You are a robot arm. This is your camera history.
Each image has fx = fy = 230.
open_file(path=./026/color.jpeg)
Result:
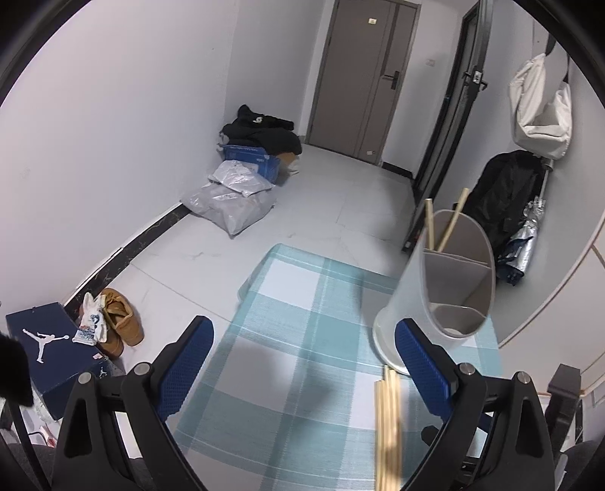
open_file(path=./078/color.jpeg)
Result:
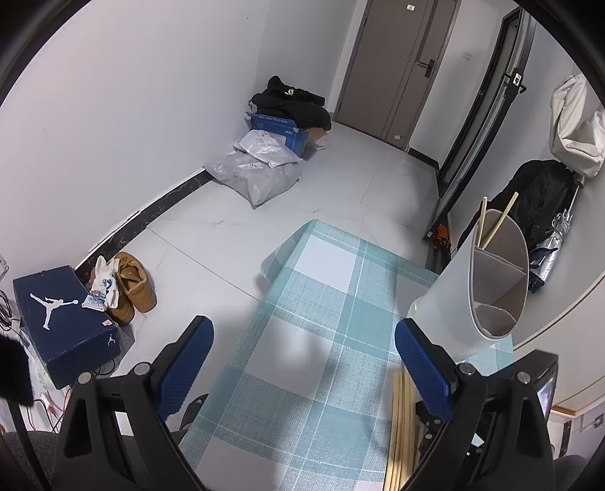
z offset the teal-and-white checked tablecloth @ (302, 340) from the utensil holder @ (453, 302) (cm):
4.8
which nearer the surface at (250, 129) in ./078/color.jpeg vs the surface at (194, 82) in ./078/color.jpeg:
surface at (194, 82) in ./078/color.jpeg
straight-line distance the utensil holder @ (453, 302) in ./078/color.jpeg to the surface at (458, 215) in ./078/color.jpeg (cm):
118.0
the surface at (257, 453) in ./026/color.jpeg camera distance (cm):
16.0
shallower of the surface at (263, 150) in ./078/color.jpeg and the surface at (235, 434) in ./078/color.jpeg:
surface at (235, 434) in ./078/color.jpeg
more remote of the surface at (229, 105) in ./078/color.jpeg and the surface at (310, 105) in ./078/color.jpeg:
surface at (310, 105) in ./078/color.jpeg
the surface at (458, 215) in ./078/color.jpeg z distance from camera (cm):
107.7
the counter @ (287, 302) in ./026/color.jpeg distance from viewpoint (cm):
30.8
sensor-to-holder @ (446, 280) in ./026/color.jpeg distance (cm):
22.0
